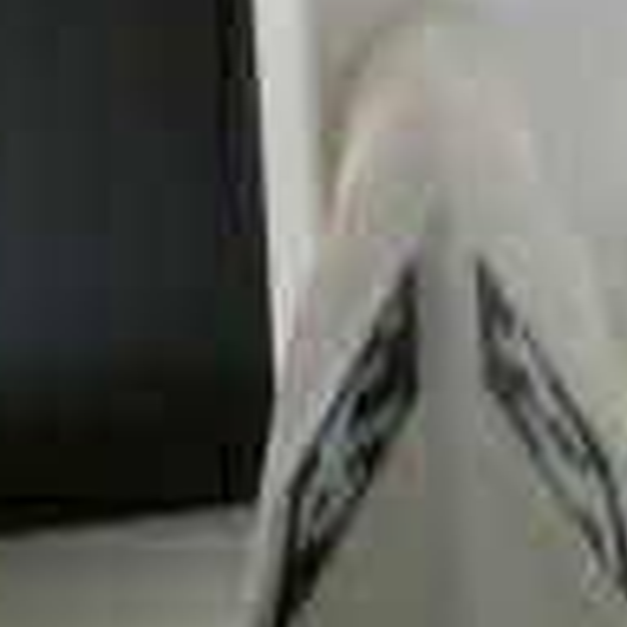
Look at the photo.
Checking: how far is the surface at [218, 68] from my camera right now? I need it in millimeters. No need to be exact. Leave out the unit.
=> 178
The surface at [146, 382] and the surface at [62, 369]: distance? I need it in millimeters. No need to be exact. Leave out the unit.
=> 15
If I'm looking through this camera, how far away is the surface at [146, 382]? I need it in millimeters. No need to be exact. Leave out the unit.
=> 191
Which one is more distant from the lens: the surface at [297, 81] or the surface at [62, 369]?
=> surface at [62, 369]
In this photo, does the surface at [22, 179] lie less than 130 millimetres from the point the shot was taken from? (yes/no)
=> No.
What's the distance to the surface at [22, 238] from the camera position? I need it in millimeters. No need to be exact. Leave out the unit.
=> 188
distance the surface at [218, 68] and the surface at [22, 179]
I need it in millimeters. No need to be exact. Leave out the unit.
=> 36
